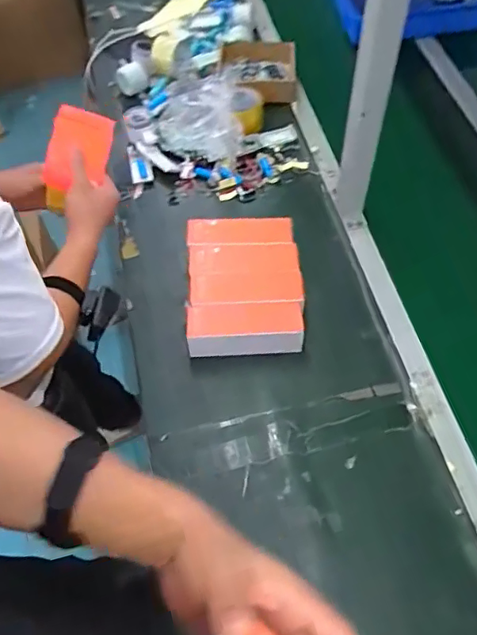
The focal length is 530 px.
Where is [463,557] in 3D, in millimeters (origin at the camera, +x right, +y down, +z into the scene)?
(293, 312, 681)

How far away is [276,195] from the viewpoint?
1.019 meters

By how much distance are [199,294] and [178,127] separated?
0.423 metres

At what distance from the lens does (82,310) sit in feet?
2.125

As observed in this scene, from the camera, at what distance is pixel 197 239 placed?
893 millimetres

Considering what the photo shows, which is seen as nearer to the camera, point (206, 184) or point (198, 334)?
point (198, 334)

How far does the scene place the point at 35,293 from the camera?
0.524 metres

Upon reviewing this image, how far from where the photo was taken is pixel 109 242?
99.0 centimetres

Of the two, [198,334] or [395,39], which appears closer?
[395,39]

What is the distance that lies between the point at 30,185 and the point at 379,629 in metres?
0.826

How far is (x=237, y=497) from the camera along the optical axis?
730 mm

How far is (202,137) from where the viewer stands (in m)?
1.055

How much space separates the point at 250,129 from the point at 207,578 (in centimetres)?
94.1

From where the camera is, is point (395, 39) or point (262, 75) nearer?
point (395, 39)

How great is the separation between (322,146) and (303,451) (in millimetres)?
620

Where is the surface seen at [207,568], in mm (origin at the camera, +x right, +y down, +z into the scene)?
(-19, 160, 336)

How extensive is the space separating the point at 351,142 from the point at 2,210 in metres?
0.561

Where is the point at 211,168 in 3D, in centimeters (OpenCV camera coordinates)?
(-5.3, -29.3, 105.3)

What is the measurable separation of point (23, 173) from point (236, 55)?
22.65 inches

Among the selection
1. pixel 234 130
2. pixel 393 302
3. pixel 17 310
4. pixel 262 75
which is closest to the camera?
pixel 17 310

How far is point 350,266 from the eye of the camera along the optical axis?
0.928m

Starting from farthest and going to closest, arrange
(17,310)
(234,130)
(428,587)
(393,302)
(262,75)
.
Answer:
1. (262,75)
2. (234,130)
3. (393,302)
4. (428,587)
5. (17,310)

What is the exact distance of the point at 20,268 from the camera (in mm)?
497
